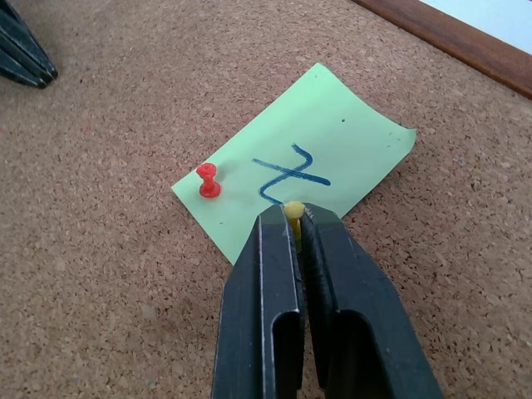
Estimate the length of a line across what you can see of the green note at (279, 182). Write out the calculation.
Physical size ≈ 7.8 cm
Edge pixels: (212, 240), (368, 106)
Apparent size = √((368 − 212)² + (240 − 106)²) = 206 px
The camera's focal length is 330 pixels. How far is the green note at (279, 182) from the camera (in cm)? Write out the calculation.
Distance from the camera = focal length × physical size ÷ apparent size = 330 × 7.8 ÷ 206 = 12.5 cm
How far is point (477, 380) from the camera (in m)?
0.08
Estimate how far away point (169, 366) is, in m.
0.09
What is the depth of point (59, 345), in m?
0.10
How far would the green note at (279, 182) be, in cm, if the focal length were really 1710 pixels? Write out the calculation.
Distance from the camera = focal length × physical size ÷ apparent size = 1710 × 7.8 ÷ 206 = 64.7 cm
